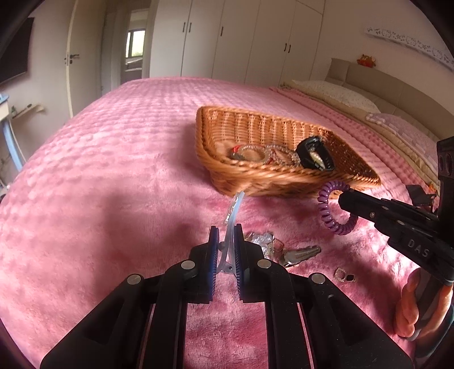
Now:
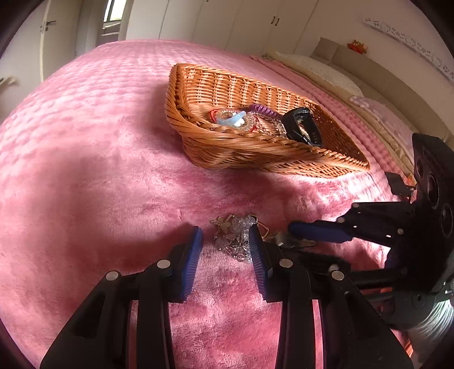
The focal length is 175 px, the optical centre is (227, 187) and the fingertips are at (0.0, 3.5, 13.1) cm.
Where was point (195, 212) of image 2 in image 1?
[222, 230]
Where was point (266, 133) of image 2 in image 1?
[281, 164]
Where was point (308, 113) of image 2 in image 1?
[318, 141]
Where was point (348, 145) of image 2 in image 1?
[360, 165]
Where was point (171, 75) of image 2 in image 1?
[197, 118]
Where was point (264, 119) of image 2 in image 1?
[281, 150]
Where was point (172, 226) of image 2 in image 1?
[202, 240]
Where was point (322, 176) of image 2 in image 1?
[336, 197]
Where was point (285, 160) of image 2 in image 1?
[297, 186]
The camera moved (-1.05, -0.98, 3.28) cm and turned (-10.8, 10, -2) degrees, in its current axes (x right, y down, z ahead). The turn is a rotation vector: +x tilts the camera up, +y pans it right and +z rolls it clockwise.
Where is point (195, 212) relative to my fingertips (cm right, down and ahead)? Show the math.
In image 1: (222, 230)
Lens distortion: small
With the camera's turn undone = (222, 230) rotated by (10.8, -10, 2) degrees = (191, 196)
Shift in y = 196 - 212 = -16 px
Pixels from centre = 196 - 187 = 9 px
Depth = (focal length × move down - pixels from centre × move ahead) / shift = (175 × (-0.98) - 9 × 3.28) / (-16) = (-171.5 - 29.52) / (-16) = -201.02 / (-16) = 12.6 cm
Right of the camera = (x - centre x) × depth / focal length = (195 - 227) × 12.6 / 175 = -2.3 cm
Down from the camera = (y - centre y) × depth / focal length = (212 - 187) × 12.6 / 175 = 1.8 cm
From the fingertips = (right, down, depth) - fingertips = (-2.3, 1.8, 12.6) - (0.0, 3.5, 13.1) = (-2.3, -1.7, -0.5) cm
Would closing now pinch that exact spot? maybe
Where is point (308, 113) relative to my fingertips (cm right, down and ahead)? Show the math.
In image 1: (318, 141)
Lens distortion: noticeable, but triangulation still works here
With the camera's turn undone = (318, 141) rotated by (10.8, -10, 2) degrees = (289, 111)
Shift in x = 289 - 308 = -19 px
Pixels from centre = 289 - 227 = 62 px
Depth = (focal length × move right - pixels from centre × move ahead) / shift = (175 × (-1.05) - 62 × 3.28) / (-19) = (-183.75 - 203.36) / (-19) = -387.11 / (-19) = 20.4 cm
Right of the camera ≈ 11.1 cm
Down from the camera ≈ -10.1 cm
From the fingertips = (right, down, depth) - fingertips = (11.1, -10.1, 20.4) - (0.0, 3.5, 13.1) = (11.1, -13.6, 7.3) cm
Would closing now pinch that exact spot? no
